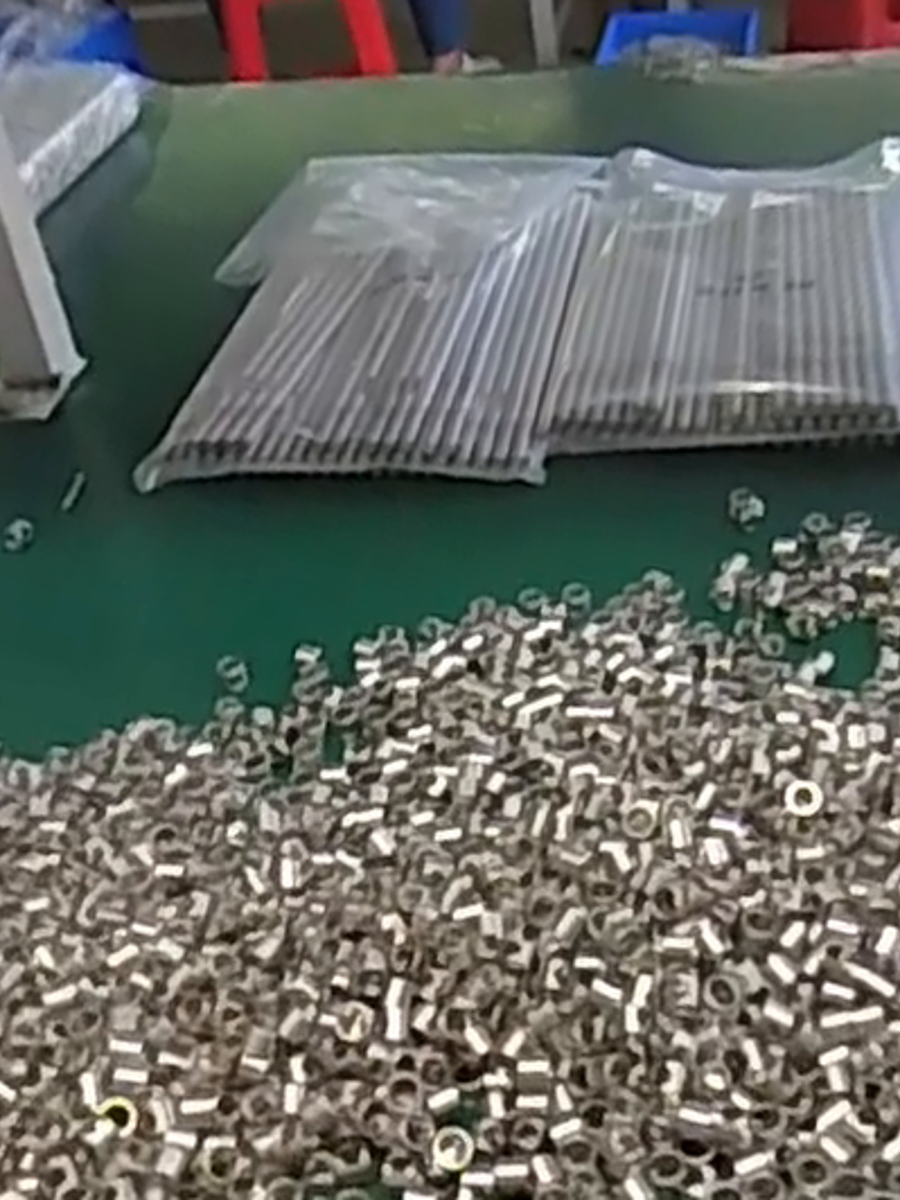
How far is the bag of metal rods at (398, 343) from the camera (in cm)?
80.9
